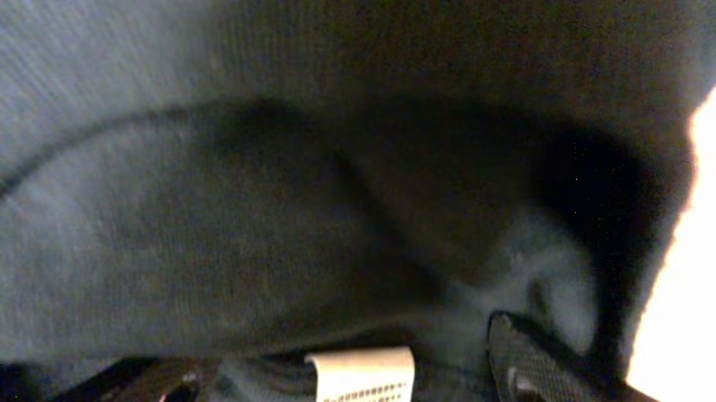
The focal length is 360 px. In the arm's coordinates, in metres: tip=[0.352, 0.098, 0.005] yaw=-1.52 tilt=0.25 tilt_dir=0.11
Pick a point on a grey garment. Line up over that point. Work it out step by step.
Grey garment: at (262, 206)
Where the gripper would land: (354, 327)
Error right in the picture ≈ -0.022 m
Error up in the picture ≈ 0.034 m
Picture right, in the arm's axes = (cos(yaw), sin(yaw)) = (cos(-1.52), sin(-1.52)) = (0.051, -0.999)
Picture up, in the arm's axes = (-sin(yaw), cos(yaw)) = (0.999, 0.051)
Move = error right × picture right + error up × picture up = -0.022 × (0.051, -0.999) + 0.034 × (0.999, 0.051) = (0.033, 0.024) m
Goal = tip + move = (0.352, 0.098) + (0.033, 0.024) = (0.385, 0.122) m
Distance to move = √(0.033² + 0.024²) = 0.041 m
Lined up to begin with (within 0.02 m)? 0.041 ≥ 0.02, so no
